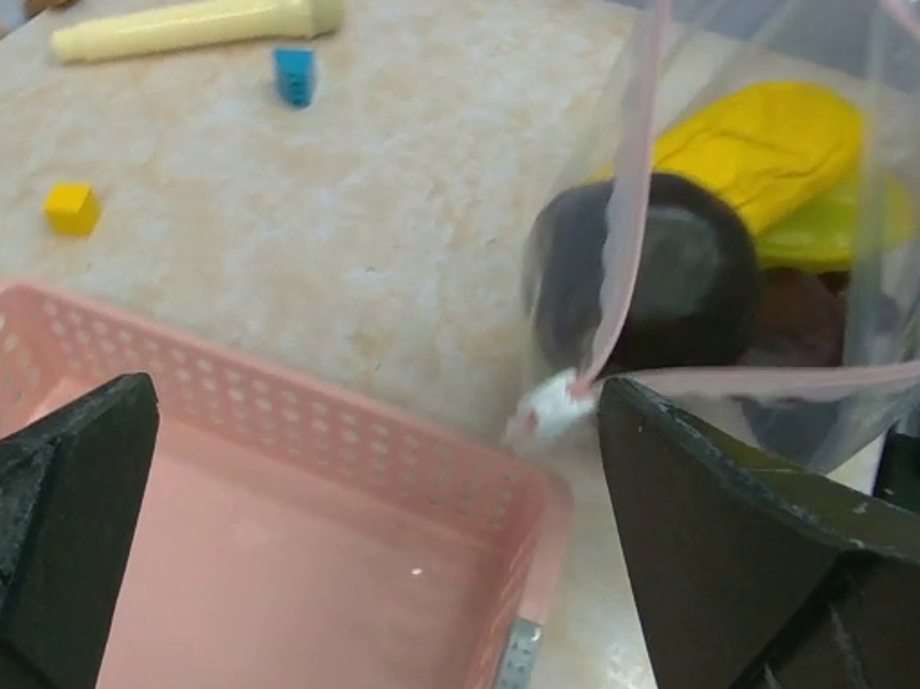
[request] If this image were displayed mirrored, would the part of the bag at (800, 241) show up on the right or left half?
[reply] Left.
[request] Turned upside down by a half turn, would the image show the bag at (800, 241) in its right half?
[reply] No.
